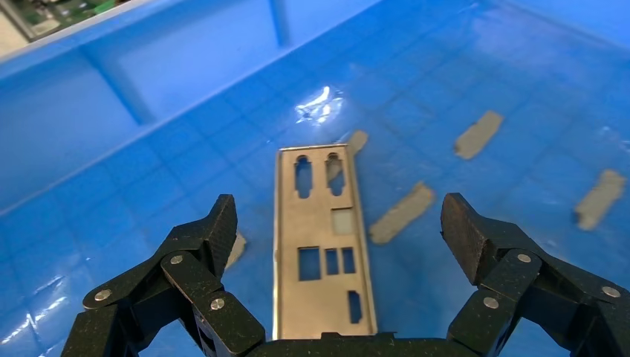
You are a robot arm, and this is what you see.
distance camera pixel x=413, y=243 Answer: 18.0 centimetres from the camera.
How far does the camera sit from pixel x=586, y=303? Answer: 9.0 centimetres from the camera.
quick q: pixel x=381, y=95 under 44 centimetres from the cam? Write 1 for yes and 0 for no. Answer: 1
